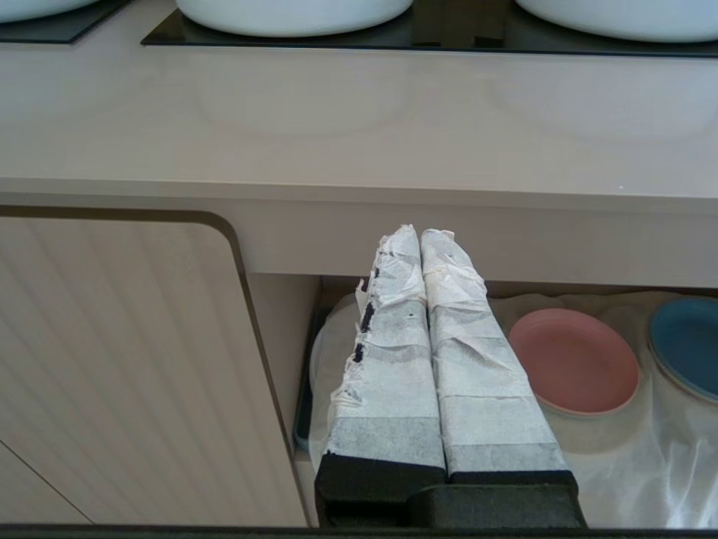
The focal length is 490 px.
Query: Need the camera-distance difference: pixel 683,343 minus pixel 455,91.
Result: About 260 mm further away.
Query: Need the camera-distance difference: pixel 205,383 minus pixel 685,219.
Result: About 181 mm further away.
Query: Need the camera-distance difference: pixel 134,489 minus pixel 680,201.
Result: About 419 mm further away.
